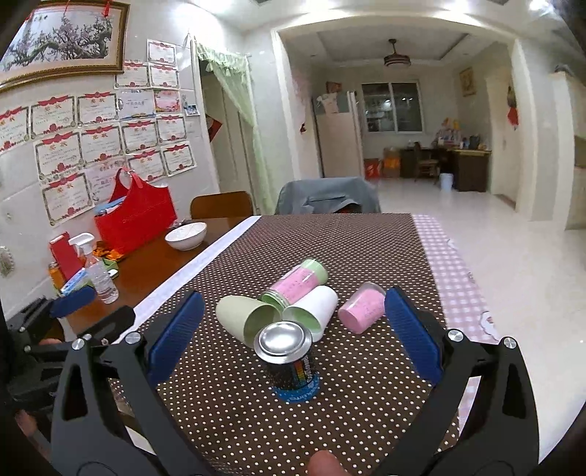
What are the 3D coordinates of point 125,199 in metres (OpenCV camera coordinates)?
(-0.739, -0.121, 0.789)

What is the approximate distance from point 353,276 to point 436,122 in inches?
199.86

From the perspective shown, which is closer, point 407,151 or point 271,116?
point 271,116

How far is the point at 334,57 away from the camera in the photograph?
3.487m

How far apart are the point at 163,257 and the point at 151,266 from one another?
6.2 cm

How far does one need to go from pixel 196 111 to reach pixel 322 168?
9.218 feet

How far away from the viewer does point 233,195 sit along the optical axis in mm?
1178

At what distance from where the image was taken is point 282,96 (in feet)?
7.236

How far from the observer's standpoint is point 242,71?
1.986 meters

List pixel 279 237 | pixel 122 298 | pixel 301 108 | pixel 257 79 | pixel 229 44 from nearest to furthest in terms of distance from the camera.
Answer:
pixel 122 298 < pixel 279 237 < pixel 229 44 < pixel 257 79 < pixel 301 108

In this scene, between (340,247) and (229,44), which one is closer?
(340,247)

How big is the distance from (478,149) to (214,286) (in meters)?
4.219

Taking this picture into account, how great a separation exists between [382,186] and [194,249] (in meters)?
3.710

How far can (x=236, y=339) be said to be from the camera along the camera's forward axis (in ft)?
1.162

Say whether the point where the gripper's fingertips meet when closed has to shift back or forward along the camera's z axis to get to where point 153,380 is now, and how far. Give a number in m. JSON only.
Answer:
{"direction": "back", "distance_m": 0.073}

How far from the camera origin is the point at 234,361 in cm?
30.9

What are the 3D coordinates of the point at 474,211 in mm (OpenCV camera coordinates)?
(2357, -191, 2248)

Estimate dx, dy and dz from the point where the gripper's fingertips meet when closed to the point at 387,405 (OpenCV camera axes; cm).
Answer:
(11.8, 19.1, 7.2)

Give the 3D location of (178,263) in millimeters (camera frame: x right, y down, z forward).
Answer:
(-374, 121, 657)

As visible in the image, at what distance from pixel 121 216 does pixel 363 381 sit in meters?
1.029

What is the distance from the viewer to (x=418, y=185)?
3635 millimetres

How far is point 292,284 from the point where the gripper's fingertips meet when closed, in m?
0.271

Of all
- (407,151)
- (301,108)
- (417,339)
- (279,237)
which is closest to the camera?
(417,339)

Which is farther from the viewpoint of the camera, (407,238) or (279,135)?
(279,135)

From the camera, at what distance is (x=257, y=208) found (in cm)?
272.0

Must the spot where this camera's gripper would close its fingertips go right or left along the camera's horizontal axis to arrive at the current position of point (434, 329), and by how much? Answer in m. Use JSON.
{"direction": "right", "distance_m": 0.054}

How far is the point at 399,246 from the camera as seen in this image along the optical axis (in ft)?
1.836
